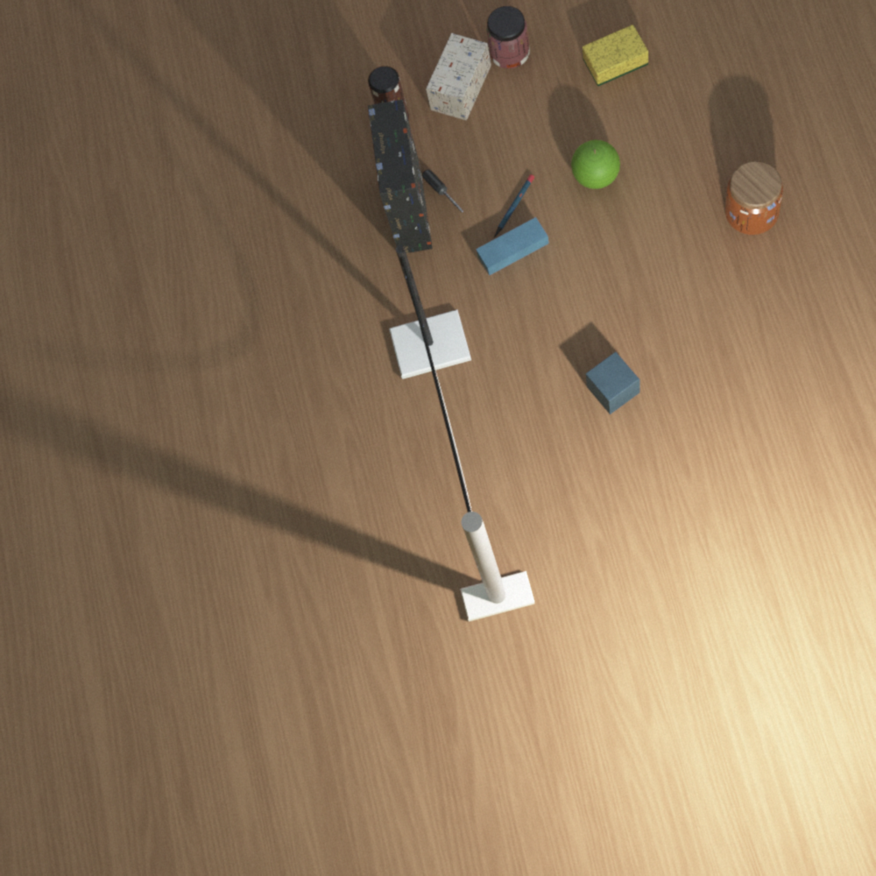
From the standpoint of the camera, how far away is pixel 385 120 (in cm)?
257.9

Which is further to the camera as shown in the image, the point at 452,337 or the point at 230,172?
the point at 230,172

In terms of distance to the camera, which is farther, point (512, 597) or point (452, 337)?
point (452, 337)

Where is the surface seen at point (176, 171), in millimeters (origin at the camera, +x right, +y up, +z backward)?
(-463, 472, -2844)

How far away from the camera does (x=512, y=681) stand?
246.2 cm

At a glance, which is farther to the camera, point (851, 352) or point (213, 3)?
point (213, 3)

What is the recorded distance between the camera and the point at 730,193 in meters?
2.607

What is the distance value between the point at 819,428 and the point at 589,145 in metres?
0.604

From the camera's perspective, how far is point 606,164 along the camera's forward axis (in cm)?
266.9

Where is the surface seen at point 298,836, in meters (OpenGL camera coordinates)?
(-0.211, -0.600, -2.421)

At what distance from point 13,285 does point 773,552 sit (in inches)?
54.09

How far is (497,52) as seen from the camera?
278.9 centimetres

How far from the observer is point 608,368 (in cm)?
255.3

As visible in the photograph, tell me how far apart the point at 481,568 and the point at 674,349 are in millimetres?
561

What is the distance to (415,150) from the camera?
2723mm

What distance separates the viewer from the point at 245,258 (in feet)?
9.080

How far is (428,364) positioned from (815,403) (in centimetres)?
62.4

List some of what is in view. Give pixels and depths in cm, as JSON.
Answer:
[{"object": "jar", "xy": [507, 37], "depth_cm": 274.3}]
